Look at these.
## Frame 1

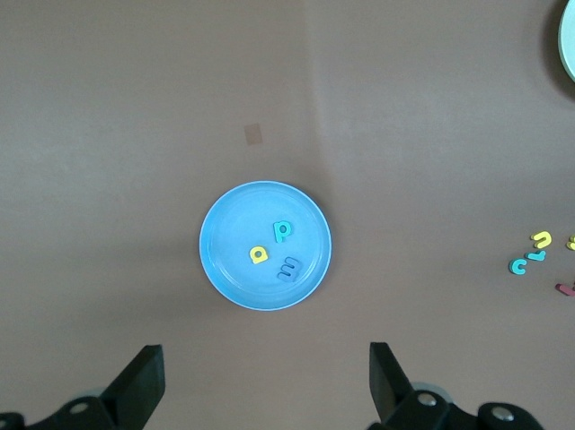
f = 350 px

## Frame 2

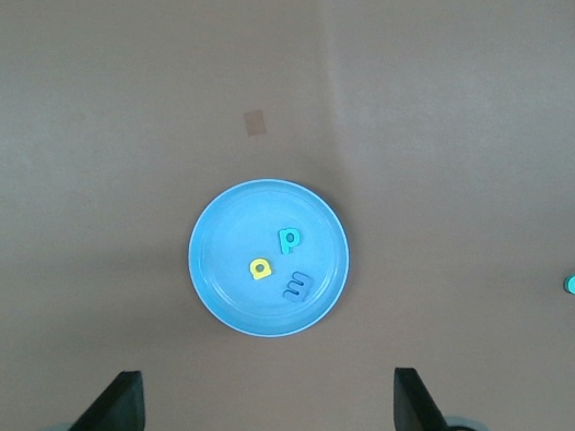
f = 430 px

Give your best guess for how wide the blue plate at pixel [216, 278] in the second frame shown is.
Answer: About 19.9 cm.
